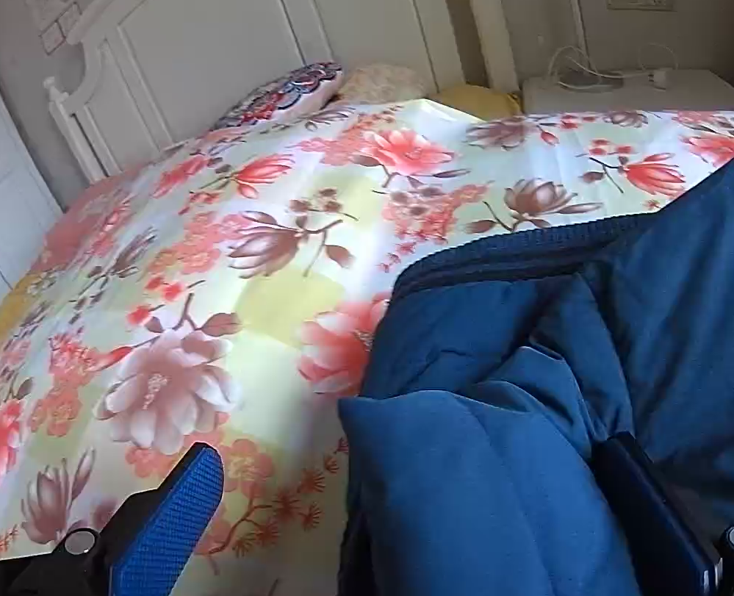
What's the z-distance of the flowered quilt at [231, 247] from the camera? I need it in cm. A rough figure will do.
29 centimeters
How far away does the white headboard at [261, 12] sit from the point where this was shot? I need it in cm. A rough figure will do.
100 centimeters
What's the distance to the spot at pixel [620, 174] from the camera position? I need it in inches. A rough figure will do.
12 inches
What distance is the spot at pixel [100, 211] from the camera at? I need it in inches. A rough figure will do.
44 inches
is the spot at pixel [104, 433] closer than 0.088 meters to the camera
Nope
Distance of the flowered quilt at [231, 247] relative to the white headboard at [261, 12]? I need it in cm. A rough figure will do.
103 centimeters
